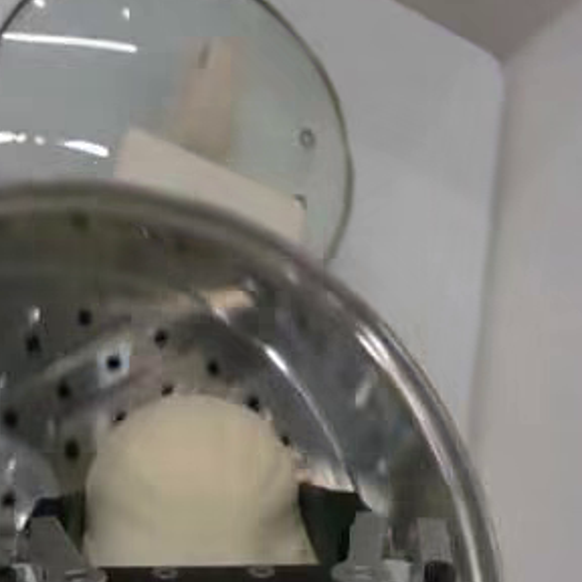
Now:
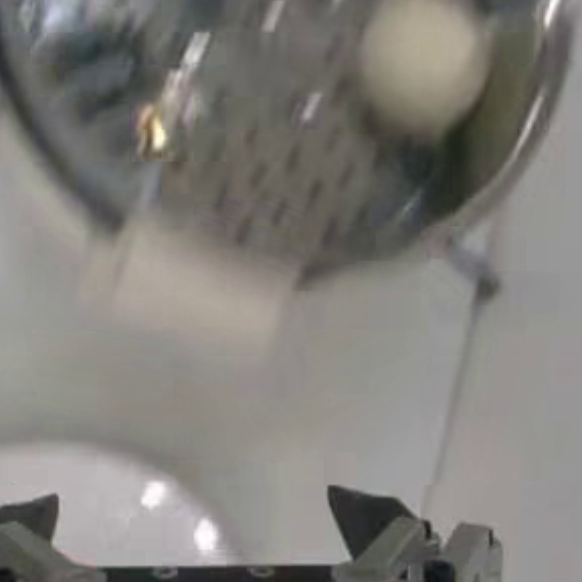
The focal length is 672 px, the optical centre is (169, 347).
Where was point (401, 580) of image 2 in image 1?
on the gripper
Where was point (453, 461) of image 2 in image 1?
out of view
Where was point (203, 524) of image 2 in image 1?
out of view
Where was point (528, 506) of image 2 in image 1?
out of view
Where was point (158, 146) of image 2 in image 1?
out of view
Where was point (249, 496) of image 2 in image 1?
out of view
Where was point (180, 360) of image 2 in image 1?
out of view
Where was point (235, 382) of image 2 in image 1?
out of view
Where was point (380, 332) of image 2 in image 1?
out of view
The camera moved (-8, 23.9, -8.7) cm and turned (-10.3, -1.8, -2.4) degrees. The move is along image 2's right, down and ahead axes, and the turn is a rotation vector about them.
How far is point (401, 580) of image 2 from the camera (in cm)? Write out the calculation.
Match in image 1: it moves with the camera, so can't triangulate
Depth ≈ 15.8 cm
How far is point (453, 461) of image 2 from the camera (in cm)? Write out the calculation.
Match in image 1: out of view, so can't triangulate
Depth ≈ 58.8 cm
